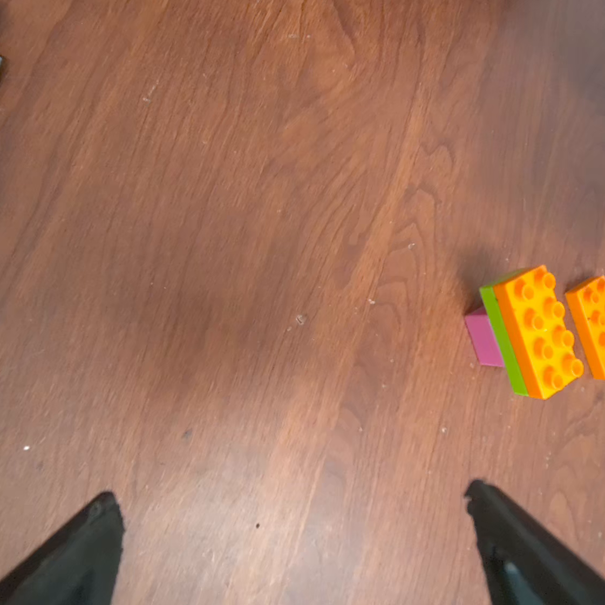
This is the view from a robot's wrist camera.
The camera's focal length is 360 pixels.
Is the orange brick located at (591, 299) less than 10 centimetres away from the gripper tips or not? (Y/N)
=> N
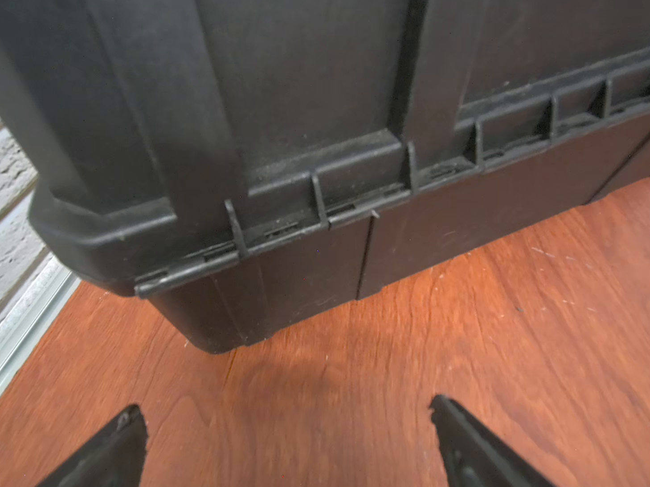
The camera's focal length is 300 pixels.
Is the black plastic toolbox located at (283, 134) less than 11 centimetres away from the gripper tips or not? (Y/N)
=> Y
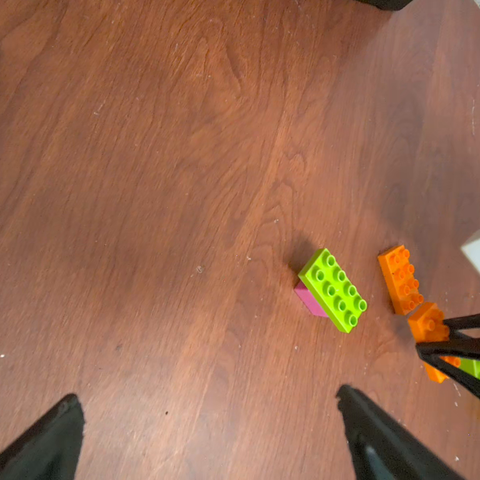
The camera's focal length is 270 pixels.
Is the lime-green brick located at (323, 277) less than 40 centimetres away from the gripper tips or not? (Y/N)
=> Y
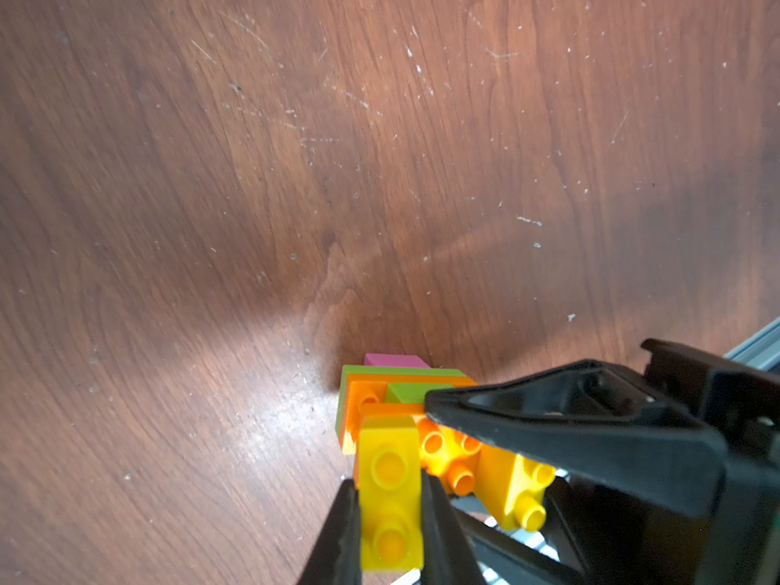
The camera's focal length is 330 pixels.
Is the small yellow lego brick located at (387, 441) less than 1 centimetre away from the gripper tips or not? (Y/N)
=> N
